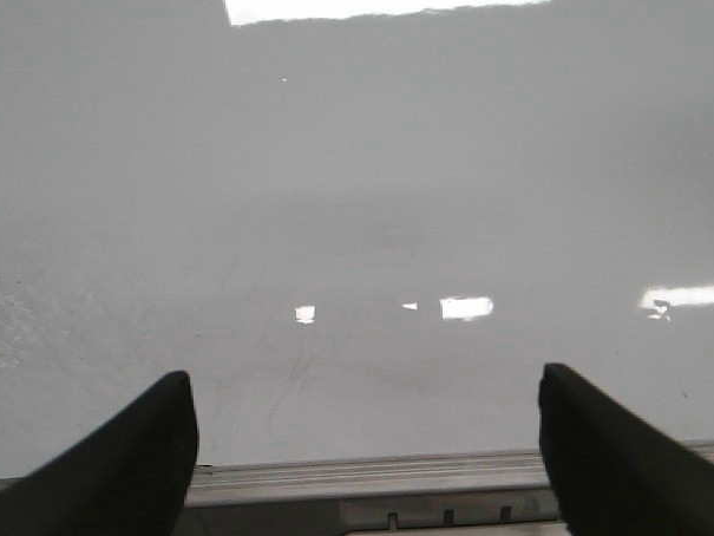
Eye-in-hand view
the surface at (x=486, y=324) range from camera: 30 cm
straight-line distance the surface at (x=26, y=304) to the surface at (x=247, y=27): 19 cm
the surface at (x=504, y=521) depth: 42 cm
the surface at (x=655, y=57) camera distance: 29 cm
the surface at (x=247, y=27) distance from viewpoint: 30 cm
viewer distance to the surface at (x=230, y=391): 31 cm
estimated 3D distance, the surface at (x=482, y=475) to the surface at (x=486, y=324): 8 cm
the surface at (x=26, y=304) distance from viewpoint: 31 cm
